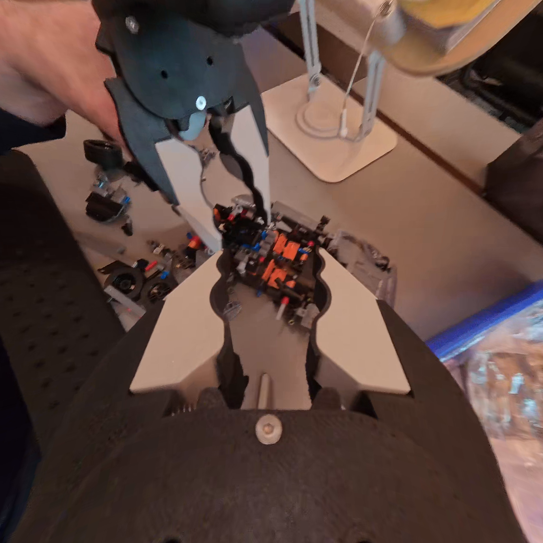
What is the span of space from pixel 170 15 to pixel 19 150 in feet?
1.205

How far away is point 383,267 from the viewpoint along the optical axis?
263 millimetres

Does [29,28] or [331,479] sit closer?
[331,479]

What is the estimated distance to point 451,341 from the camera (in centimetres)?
16.5

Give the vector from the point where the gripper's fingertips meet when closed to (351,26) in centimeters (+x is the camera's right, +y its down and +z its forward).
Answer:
(7.9, -22.8, 7.4)

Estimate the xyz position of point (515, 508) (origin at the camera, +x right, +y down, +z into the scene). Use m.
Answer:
(0.189, 0.184, 0.177)

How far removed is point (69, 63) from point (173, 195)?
0.095 meters

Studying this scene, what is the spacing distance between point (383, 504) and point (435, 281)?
0.318m

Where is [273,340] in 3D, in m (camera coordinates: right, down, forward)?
(0.002, 0.078, 0.259)

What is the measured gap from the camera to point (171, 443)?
0.154ft

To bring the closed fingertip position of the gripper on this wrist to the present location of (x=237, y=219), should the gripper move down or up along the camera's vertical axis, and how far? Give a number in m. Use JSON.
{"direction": "up", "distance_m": 0.044}

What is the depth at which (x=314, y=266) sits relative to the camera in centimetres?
13.2

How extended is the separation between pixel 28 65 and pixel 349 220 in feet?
1.060

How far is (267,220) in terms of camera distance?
22.7cm

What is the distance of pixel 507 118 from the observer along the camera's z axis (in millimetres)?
1152

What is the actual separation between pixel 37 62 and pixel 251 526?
0.812 ft

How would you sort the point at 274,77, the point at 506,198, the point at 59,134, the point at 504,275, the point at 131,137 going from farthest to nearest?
the point at 274,77 > the point at 506,198 > the point at 504,275 > the point at 59,134 > the point at 131,137

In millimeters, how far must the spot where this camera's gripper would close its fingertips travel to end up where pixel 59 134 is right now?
227

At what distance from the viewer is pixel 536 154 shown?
0.278m

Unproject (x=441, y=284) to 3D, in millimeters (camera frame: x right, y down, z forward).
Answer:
(218, 16, 291)

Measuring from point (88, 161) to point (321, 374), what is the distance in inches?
17.30

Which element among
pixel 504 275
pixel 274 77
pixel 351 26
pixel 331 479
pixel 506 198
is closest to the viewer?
pixel 331 479

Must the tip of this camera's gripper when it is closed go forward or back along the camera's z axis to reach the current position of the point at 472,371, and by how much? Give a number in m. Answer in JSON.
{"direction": "forward", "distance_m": 0.056}

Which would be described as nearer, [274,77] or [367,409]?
[367,409]

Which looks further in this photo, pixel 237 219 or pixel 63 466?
pixel 237 219

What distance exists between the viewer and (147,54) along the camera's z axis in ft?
0.396

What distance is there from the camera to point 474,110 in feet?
1.364
